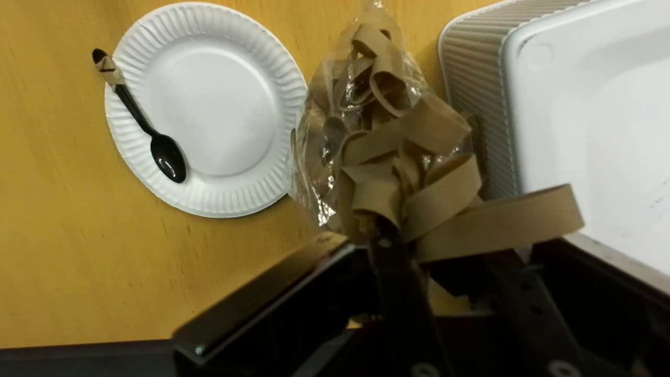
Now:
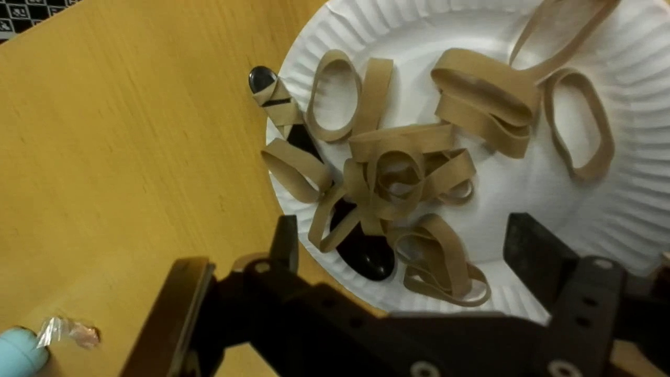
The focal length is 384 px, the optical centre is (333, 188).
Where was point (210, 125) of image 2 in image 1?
[67, 84]
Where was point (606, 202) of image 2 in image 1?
[282, 136]
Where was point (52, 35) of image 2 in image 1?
out of view
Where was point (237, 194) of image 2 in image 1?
[84, 133]
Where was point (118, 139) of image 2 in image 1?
out of view
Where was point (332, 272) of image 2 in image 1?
[147, 184]
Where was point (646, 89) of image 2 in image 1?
[285, 79]
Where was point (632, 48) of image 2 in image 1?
[275, 60]
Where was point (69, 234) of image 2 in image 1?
out of view
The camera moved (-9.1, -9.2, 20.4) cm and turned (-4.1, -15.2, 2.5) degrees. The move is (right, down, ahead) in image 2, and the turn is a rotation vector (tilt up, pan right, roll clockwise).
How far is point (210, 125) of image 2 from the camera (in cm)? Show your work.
Match in image 1: (67, 84)
Lens distortion: small
With the camera's turn undone = (67, 84) rotated by (4.1, 15.2, -2.5) degrees = (189, 78)
Shift in y = 78 − 125 = -47 px
Pixels from centre = 78 − 188 = -110 px
Depth = (focal length × move down − pixels from centre × move ahead) / shift = (384 × (-9.2) − (-110) × 20.4) / (-47) = (-3532.8 − (-2244)) / (-47) = -1288.8 / (-47) = 27.4 cm
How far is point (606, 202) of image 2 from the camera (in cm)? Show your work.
Match in image 1: (282, 136)
Lens distortion: small
With the camera's turn undone = (282, 136) rotated by (4.1, 15.2, -2.5) degrees = (382, 108)
Shift in x = 382 − 606 = -224 px
Pixels from centre = 382 − 333 = 49 px
Depth = (focal length × move right − pixels from centre × move ahead) / shift = (384 × (-9.1) − 49 × 20.4) / (-224) = (-3494.4 − 999.6) / (-224) = -4494 / (-224) = 20.1 cm
